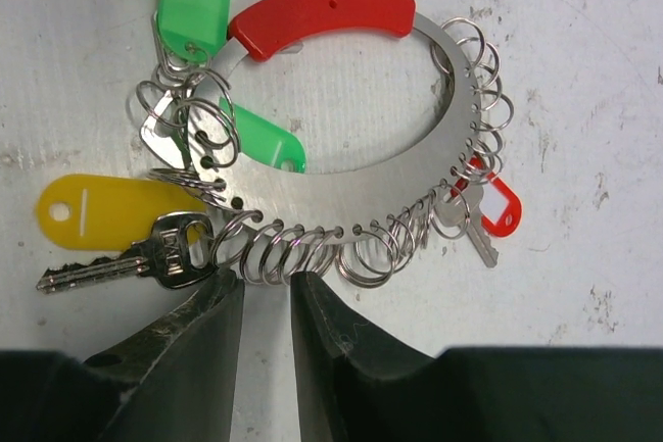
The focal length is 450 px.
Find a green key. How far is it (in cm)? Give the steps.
Pixel: (194, 10)
Opposite edges: (157, 21), (228, 21)
Apparent size = 228 - 157 = 71 px
Actual size ~ 2.3 cm
Distance = focal length * actual size / apparent size = 450 * 2.3 / 71 = 14.6 cm
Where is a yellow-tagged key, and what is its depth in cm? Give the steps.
Pixel: (97, 210)
Opposite edges: (118, 250), (121, 177)
Apparent size = sqrt((121 - 118)**2 + (250 - 177)**2) = 73 px
Actual size ~ 2.2 cm
Distance = focal length * actual size / apparent size = 450 * 2.2 / 73 = 13.6 cm
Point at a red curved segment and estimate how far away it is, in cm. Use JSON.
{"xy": [311, 10], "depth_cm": 15.5}
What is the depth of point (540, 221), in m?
0.228
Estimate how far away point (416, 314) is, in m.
0.191
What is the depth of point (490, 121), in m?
0.207
